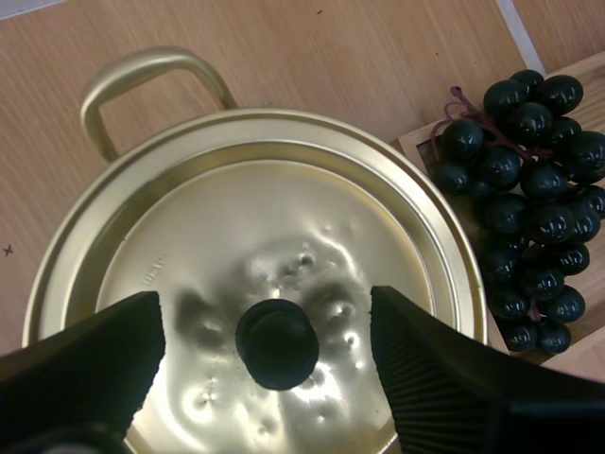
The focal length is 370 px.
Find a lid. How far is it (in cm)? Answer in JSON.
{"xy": [240, 208], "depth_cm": 14.7}
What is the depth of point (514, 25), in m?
0.26
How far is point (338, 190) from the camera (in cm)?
15.5
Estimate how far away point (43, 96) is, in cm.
20.0
